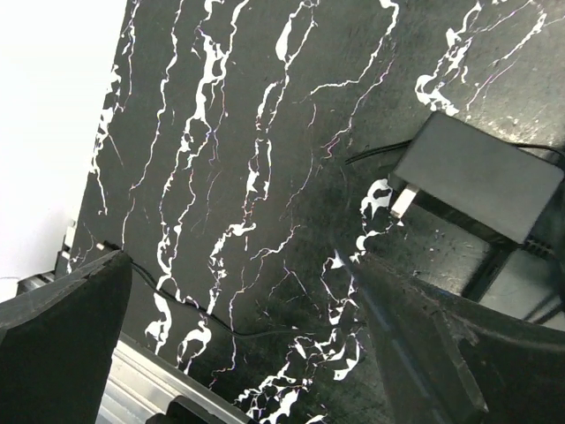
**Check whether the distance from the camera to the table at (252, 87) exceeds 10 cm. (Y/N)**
Y

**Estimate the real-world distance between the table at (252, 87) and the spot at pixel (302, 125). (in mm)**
48 mm

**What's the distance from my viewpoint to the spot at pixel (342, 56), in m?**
0.257 m

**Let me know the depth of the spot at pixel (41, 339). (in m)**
0.081 m

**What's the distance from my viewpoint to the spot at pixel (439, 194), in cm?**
20.5 cm

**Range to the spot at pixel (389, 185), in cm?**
25.4 cm

